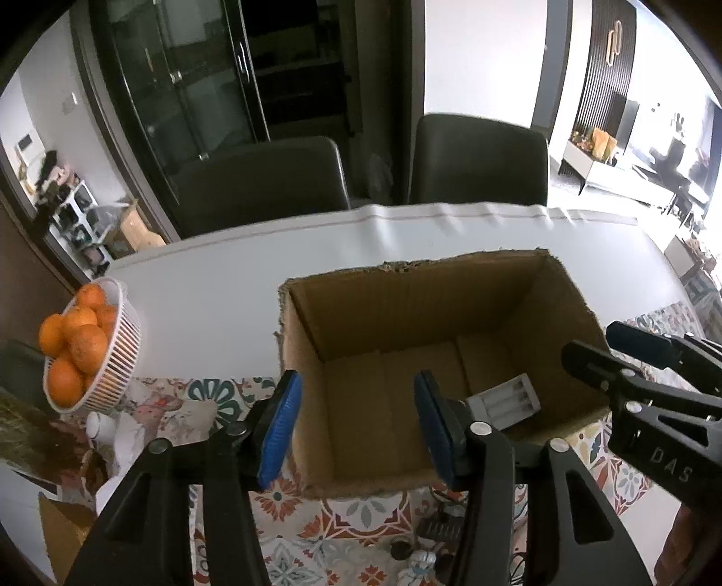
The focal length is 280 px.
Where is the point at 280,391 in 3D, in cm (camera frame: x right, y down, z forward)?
(-2.7, 3.0, 9.3)

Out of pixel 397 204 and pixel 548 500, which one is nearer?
pixel 548 500

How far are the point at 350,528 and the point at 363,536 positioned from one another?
16 mm

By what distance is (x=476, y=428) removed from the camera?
7.3 cm

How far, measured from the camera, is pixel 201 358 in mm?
334

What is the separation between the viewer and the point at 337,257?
1.369ft

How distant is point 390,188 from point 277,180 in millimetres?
1259

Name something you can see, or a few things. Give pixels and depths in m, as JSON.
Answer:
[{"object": "open cardboard box", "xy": [451, 289], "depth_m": 0.226}, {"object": "white battery charger", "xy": [506, 399], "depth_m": 0.254}]

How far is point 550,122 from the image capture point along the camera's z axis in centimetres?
182.7

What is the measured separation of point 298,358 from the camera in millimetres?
193

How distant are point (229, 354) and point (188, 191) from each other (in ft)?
1.261

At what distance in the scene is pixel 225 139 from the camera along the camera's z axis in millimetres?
1094

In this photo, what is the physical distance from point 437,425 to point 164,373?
1.295 ft

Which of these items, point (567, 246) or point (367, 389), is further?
point (567, 246)

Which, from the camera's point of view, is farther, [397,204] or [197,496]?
[397,204]

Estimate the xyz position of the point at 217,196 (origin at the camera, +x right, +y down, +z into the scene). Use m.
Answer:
(-0.284, -0.223, 0.480)

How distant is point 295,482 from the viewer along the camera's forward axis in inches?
4.80

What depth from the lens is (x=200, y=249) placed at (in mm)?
460
